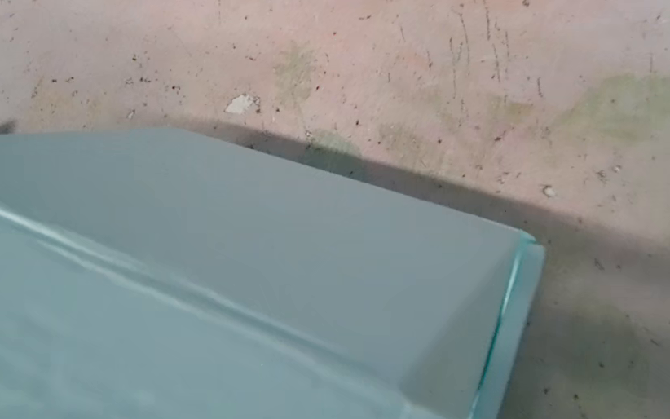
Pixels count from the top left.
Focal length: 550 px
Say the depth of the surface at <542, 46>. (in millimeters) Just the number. 234
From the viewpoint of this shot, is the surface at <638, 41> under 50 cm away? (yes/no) yes
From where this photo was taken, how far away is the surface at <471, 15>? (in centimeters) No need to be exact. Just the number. 25
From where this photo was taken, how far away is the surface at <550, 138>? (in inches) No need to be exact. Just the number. 9
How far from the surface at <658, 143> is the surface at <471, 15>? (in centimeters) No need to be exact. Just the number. 10
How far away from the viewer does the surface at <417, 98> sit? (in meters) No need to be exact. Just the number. 0.24
